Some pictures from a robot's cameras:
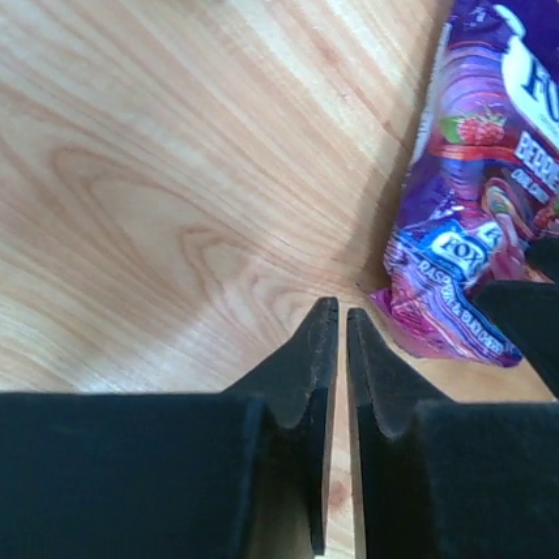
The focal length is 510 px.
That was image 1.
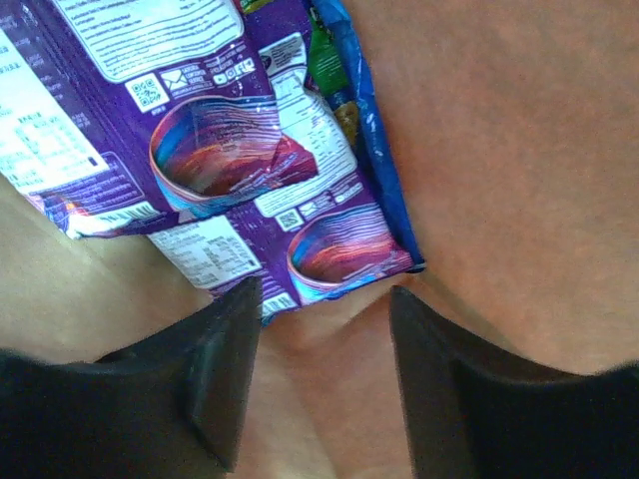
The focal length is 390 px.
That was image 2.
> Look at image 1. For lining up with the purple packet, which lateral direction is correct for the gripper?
right
